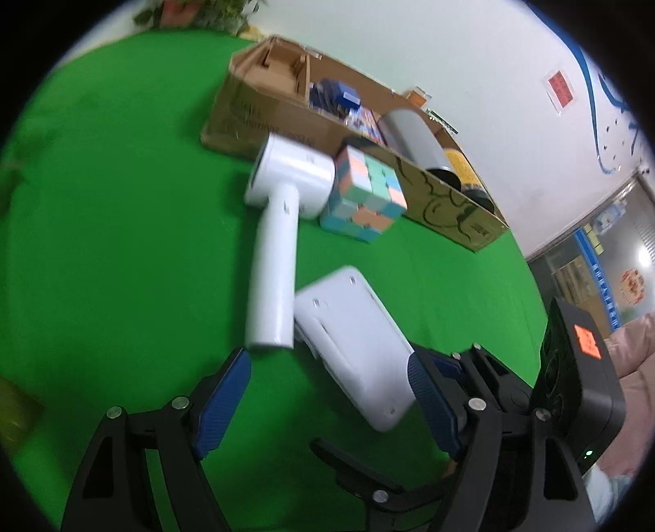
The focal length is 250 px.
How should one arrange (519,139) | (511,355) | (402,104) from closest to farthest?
(511,355)
(402,104)
(519,139)

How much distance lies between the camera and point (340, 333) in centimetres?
15.1

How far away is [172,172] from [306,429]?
21.3 centimetres

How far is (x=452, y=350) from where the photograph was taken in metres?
0.230

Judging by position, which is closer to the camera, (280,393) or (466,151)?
(280,393)

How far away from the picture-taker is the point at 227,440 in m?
0.108

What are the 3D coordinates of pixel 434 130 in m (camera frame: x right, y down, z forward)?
(0.255, -0.369, 0.489)

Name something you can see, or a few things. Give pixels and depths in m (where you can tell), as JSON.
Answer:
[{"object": "grey cylinder", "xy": [409, 135], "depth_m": 0.270}, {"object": "pastel puzzle cube", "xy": [364, 192], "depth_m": 0.181}, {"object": "yellow-black can", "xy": [463, 167], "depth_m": 0.294}, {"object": "green tabletop", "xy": [102, 245]}, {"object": "white handheld fan", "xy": [278, 245], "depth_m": 0.142}, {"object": "open cardboard box", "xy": [246, 118], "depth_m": 0.169}]

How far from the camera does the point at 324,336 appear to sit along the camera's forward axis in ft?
0.479

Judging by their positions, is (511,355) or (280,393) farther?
(511,355)

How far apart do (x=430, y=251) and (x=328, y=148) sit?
0.173 m

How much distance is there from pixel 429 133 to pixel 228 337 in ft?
1.112

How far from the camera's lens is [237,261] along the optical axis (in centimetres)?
15.9

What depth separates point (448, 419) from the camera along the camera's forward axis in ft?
0.233

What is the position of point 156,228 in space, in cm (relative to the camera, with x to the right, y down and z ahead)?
(-11.5, -3.7, 13.7)

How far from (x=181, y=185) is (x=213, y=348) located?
127 mm

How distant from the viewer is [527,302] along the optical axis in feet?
1.522

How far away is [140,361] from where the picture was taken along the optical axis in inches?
4.01
